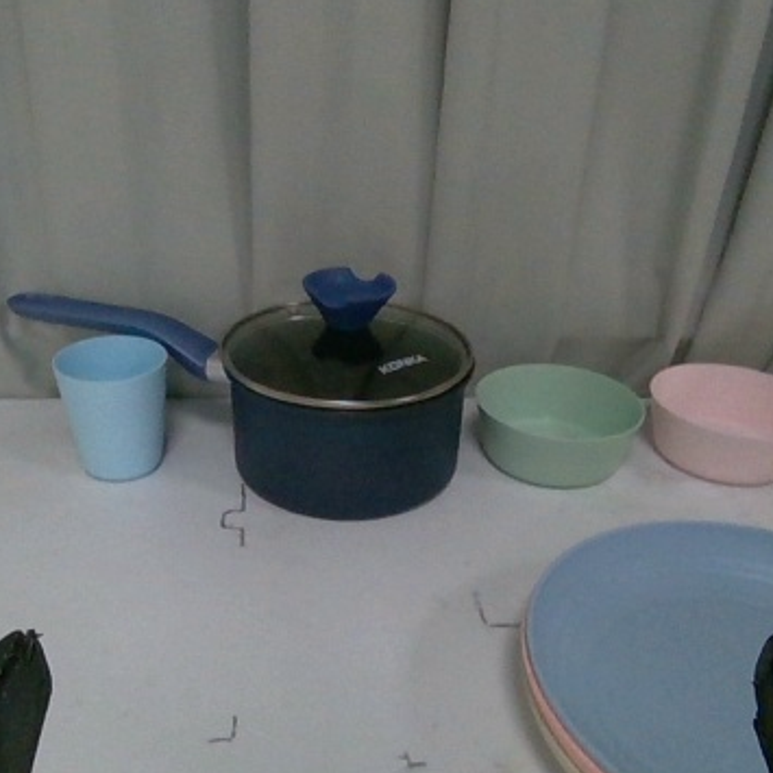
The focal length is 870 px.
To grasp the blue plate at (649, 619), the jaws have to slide right.
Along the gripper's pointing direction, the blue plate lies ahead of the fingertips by 283 mm.
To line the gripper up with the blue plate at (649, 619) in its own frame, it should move 178 mm right and 240 mm down.
